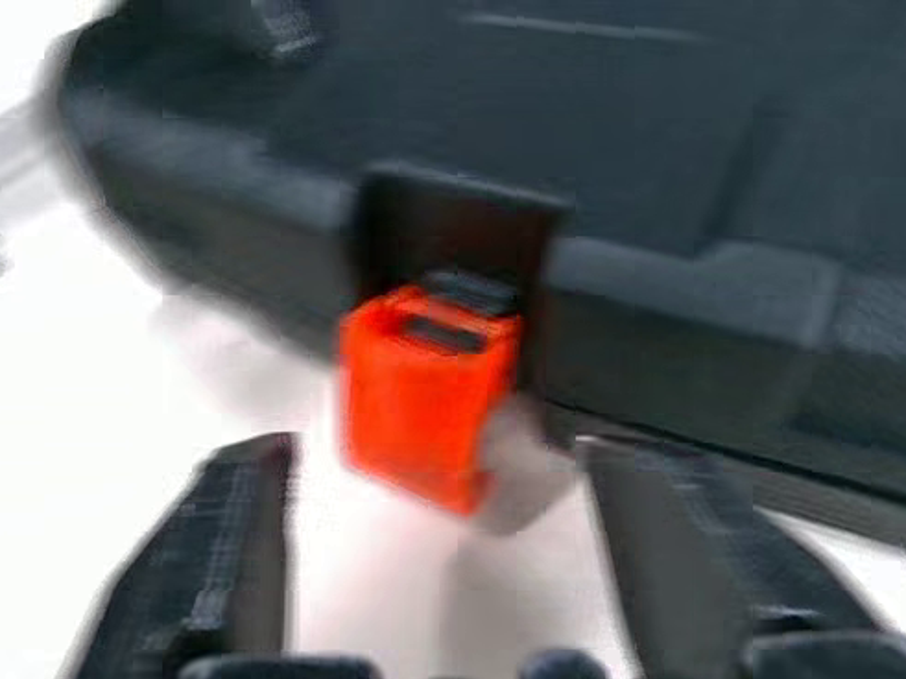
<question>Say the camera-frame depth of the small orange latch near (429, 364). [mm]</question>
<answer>roughly 125 millimetres</answer>
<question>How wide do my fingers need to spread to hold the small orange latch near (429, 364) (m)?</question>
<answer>roughly 0.028 metres</answer>
